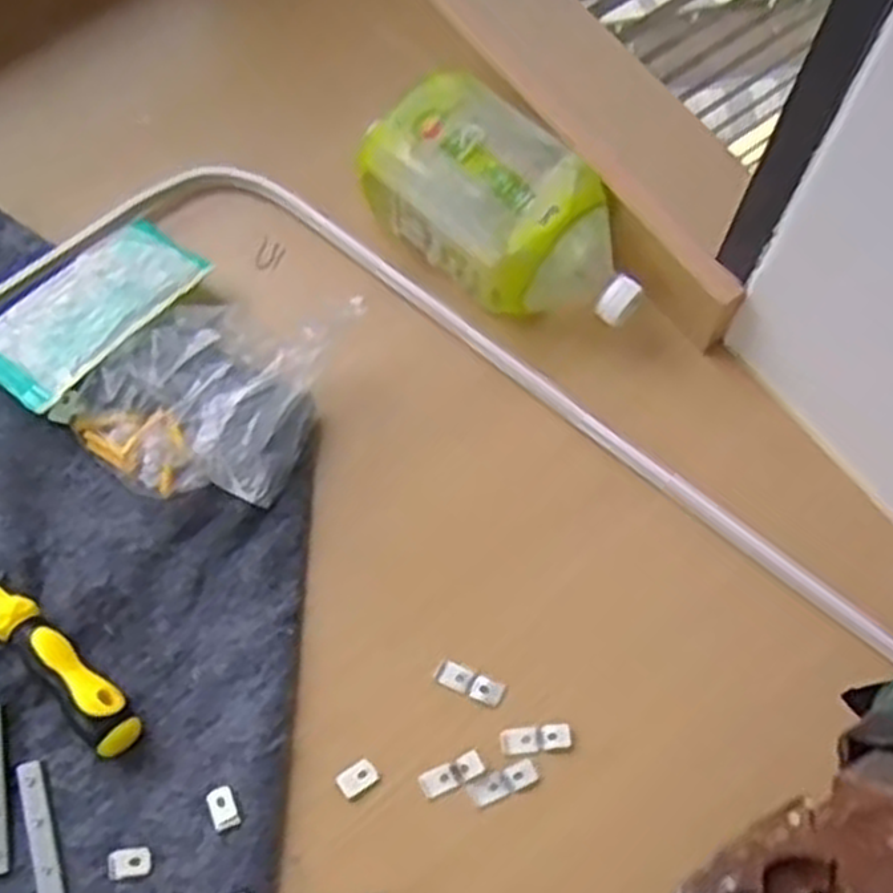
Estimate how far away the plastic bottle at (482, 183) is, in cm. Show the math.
Edge pixels: (378, 119), (628, 317)
Actual size ≈ 20.9 cm
Size in the image = √((628 - 378)² + (317 - 119)²) = 319 px
Focal length ≈ 1020 px
Depth = focal length × actual size / size in the image = 1020 × 20.9 / 319 = 66.8 cm
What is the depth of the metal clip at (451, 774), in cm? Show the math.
Edge pixels: (421, 790), (483, 760)
Actual size ≈ 4.0 cm
Size in the image = √((483 - 421)² + (790 - 760)²) = 69 px
Depth = focal length × actual size / size in the image = 1020 × 4.0 / 69 = 59.1 cm
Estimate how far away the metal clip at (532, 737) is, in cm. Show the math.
Edge pixels: (499, 743), (573, 736)
Actual size ≈ 4.3 cm
Size in the image = √((573 - 499)² + (743 - 736)²) = 74 px
Depth = focal length × actual size / size in the image = 1020 × 4.3 / 74 = 59.3 cm
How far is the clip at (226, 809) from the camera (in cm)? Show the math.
Edge pixels: (217, 787), (230, 831)
Actual size ≈ 2.6 cm
Size in the image = √((230 - 217)² + (831 - 787)²) = 46 px
Depth = focal length × actual size / size in the image = 1020 × 2.6 / 46 = 57.7 cm
